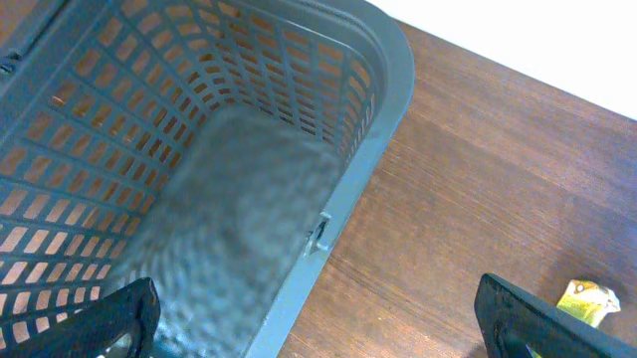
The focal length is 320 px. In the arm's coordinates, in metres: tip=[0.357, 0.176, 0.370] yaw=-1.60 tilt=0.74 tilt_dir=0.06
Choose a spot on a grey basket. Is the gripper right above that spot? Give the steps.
Grey basket: pixel (186, 103)
Spot straight below the gripper: (339, 276)
Error right in the image ≈ -0.212 m
Error up in the image ≈ 0.233 m
Image right, in the arm's axes = (cos(yaw), sin(yaw)) = (cos(-1.60), sin(-1.60)) = (-0.029, -1.000)
Image up, in the arm's axes = (-sin(yaw), cos(yaw)) = (1.000, -0.029)
Move = error right × image right + error up × image up = -0.212 × (-0.029, -1.000) + 0.233 × (1.000, -0.029) = (0.239, 0.205) m
Target = tip + move = (0.357, 0.176) + (0.239, 0.205) = (0.596, 0.381) m
Distance to move = √(0.239² + 0.205²) = 0.315 m
Lined up (within 0.02 m)? 0.315 ≥ 0.02, so no
